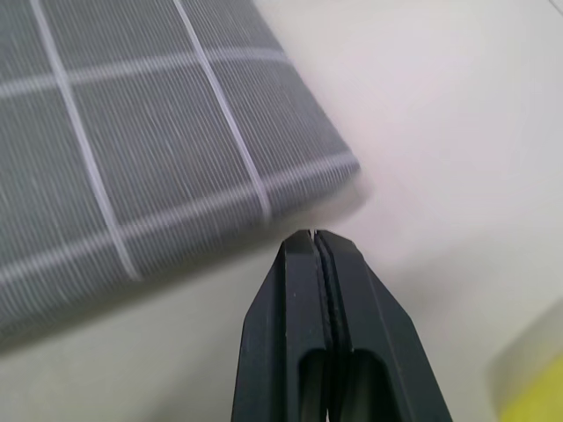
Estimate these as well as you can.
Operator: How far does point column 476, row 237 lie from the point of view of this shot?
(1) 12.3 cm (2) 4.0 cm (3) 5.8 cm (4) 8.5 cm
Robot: (1) 12.3 cm
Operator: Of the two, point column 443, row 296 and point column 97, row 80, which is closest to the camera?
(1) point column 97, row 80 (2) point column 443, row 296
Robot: (1) point column 97, row 80
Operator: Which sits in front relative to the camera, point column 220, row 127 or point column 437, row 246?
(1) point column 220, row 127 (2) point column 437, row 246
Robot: (1) point column 220, row 127
